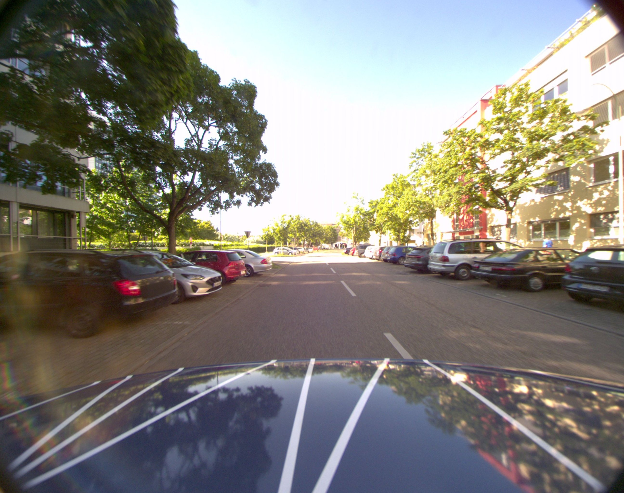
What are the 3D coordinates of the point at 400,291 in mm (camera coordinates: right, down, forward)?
(3154, 1549, 7909)

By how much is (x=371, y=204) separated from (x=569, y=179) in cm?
2878

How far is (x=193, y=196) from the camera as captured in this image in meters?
14.0

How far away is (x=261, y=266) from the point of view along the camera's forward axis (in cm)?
1145

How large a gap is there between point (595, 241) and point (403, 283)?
1433 centimetres

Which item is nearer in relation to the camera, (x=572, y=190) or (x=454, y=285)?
(x=454, y=285)

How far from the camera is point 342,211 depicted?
4489 centimetres

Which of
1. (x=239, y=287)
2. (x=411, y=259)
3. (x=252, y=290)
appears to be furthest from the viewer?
(x=411, y=259)

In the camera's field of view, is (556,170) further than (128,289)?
Yes

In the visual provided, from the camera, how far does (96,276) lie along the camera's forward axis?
12.5 feet

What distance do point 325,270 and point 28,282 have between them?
1239 cm

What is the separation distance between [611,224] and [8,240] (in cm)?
3637

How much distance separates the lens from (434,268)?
9.91 m

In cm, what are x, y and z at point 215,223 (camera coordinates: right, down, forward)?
(-2647, -675, 5925)

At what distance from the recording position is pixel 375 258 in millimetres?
22579

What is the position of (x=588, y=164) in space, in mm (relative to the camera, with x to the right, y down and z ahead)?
(17661, -5412, 14031)

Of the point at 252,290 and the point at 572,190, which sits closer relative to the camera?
the point at 252,290

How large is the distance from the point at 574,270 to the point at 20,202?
82.6 ft

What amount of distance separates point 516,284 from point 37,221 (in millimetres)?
26171

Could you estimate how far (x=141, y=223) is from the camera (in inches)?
846

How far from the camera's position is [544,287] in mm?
6539

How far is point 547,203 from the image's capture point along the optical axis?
1644 centimetres

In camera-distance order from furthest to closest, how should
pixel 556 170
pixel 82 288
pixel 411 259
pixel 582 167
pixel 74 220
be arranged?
pixel 74 220, pixel 556 170, pixel 582 167, pixel 411 259, pixel 82 288
